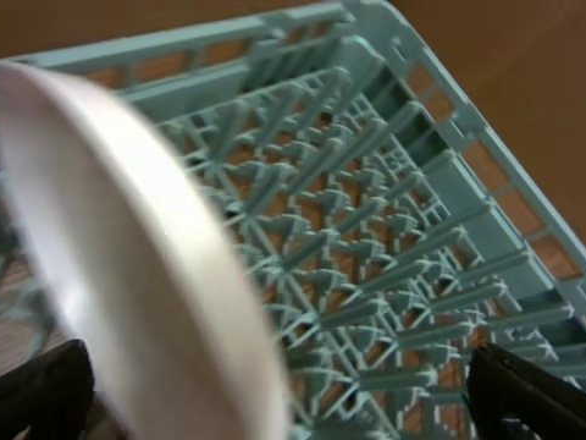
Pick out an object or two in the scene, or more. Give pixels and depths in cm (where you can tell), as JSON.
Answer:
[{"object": "dish rack", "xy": [404, 209], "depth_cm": 39.9}, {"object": "white plate", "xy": [123, 245]}]

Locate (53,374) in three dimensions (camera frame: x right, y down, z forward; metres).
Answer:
(-0.049, 0.031, 0.078)

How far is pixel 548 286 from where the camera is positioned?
0.387 meters

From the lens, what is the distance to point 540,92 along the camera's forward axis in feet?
1.562

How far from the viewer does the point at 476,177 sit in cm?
39.6

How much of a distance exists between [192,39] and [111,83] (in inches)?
2.42

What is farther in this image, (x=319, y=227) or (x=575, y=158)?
(x=575, y=158)

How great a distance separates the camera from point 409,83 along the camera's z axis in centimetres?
40.9

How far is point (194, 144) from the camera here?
0.329m

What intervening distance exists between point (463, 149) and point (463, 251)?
112mm

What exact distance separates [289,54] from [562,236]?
29.6 cm

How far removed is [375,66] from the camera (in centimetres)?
41.6

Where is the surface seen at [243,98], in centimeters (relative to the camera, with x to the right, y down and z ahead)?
(-4.6, -11.3, 36.6)

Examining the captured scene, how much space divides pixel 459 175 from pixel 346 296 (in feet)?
0.576

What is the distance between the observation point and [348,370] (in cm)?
30.9

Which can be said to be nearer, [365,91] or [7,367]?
[7,367]

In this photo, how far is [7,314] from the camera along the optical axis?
0.226 meters

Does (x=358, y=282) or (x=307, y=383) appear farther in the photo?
(x=358, y=282)
